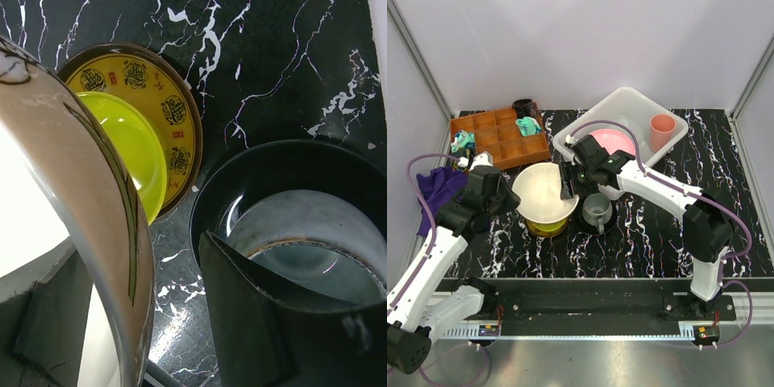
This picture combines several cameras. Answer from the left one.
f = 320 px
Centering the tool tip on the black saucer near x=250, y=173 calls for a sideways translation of 76mm to the right.
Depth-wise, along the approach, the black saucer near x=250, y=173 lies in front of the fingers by 79mm.
